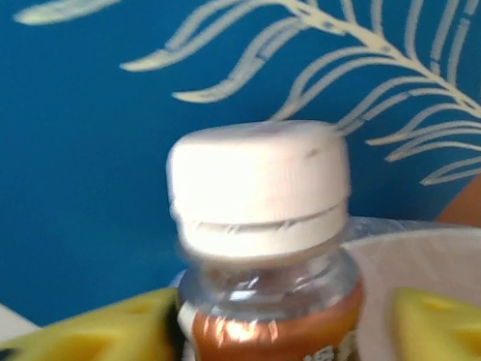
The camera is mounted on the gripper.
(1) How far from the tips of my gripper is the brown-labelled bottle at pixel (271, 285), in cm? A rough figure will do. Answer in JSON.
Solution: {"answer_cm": 3}
